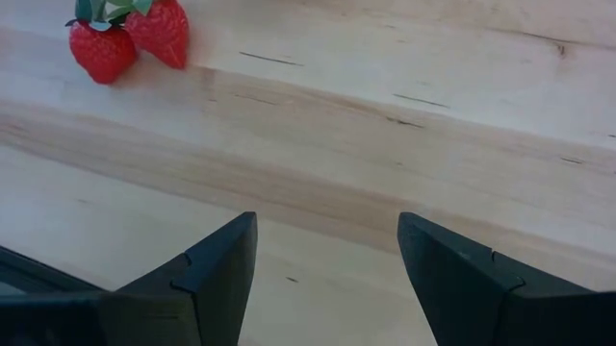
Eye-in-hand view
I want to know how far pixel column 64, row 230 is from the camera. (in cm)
Roughly 19.1 cm.
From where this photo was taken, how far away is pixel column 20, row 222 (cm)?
It's about 19.9 cm away.
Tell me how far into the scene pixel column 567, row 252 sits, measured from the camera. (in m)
I'd estimate 0.133 m.
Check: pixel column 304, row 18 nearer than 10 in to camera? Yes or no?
Yes
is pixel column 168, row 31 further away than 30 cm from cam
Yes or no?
No
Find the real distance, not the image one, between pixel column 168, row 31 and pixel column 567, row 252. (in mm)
Looks like 221 mm.
